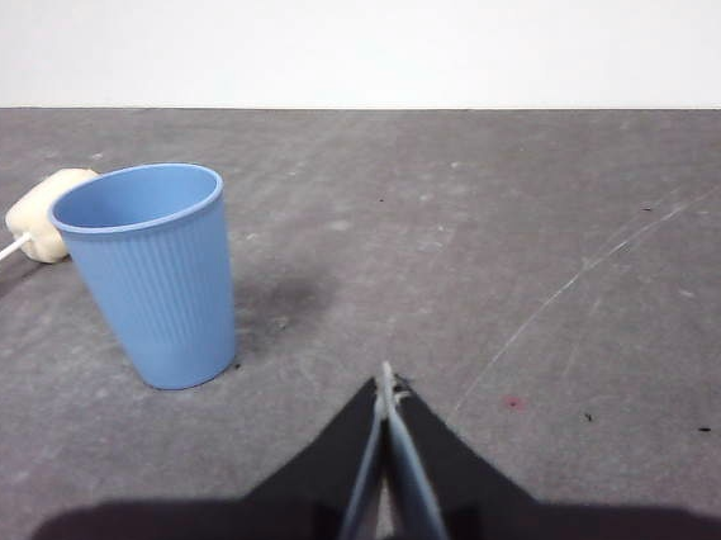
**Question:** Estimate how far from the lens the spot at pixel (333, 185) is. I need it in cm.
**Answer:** Around 55.4 centimeters

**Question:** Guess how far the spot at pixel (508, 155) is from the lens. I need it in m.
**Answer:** Around 0.581 meters

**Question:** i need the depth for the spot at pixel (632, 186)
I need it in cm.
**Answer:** Around 49.3 centimeters

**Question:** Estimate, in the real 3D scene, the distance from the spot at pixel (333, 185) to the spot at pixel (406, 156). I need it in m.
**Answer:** Around 0.098 meters

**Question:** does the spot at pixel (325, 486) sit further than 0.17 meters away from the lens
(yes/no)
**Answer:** No

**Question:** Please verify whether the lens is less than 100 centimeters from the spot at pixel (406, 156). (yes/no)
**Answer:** Yes

